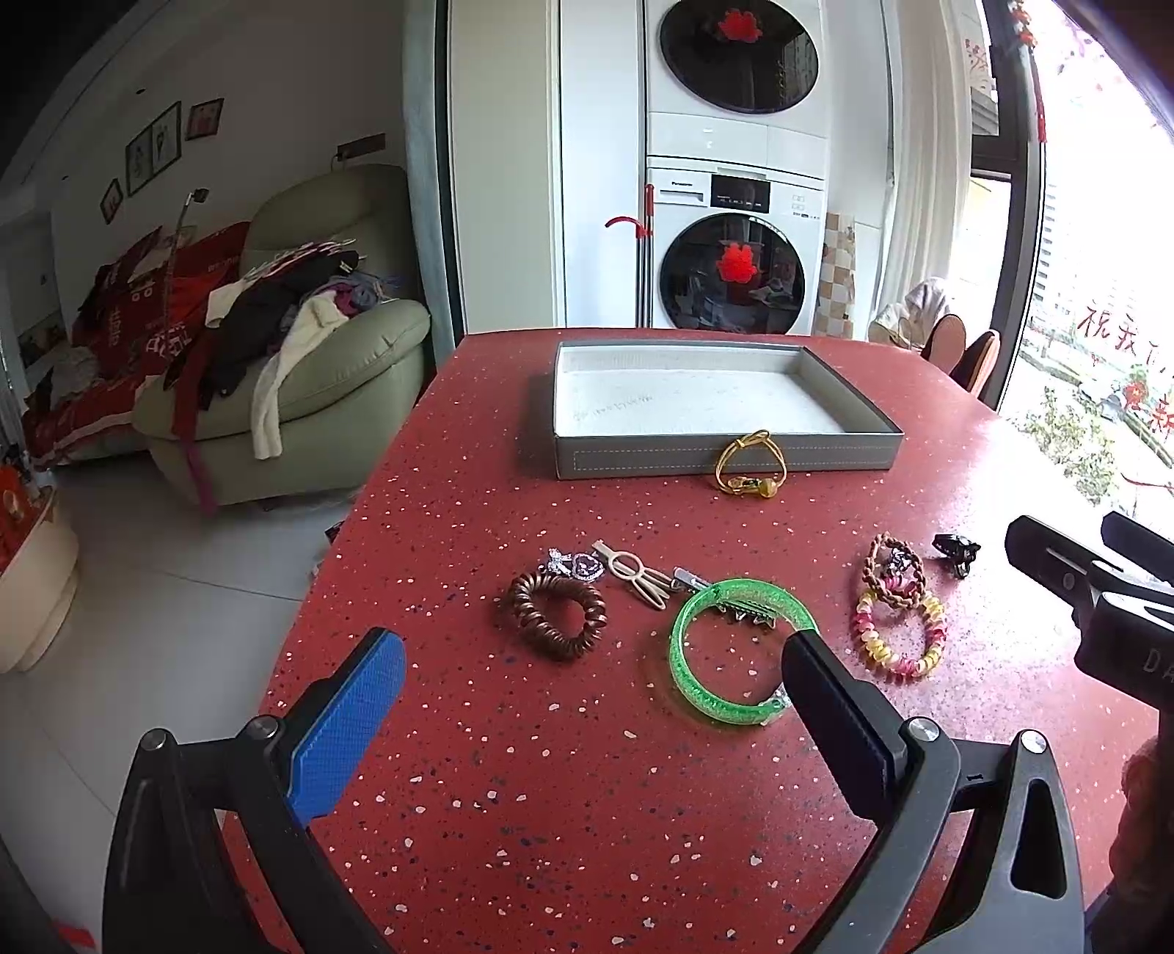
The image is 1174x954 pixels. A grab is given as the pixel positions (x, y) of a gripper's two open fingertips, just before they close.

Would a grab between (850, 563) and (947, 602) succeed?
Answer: Yes

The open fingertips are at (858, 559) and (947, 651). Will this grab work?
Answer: No

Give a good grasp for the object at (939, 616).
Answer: [[842, 586], [958, 623]]

